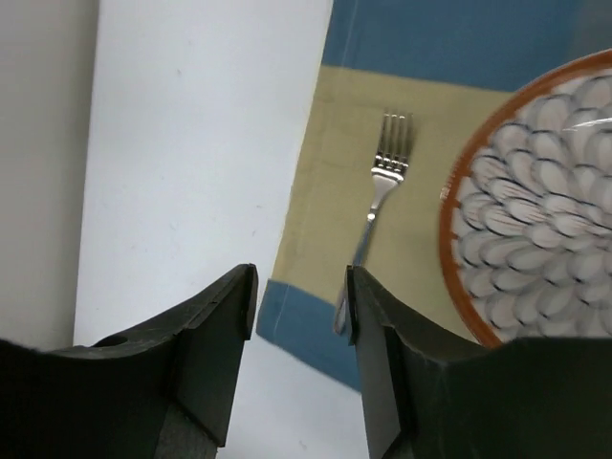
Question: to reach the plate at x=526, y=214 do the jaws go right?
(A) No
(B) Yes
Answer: (B)

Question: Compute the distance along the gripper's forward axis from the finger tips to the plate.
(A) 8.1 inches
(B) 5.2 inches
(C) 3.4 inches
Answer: (C)

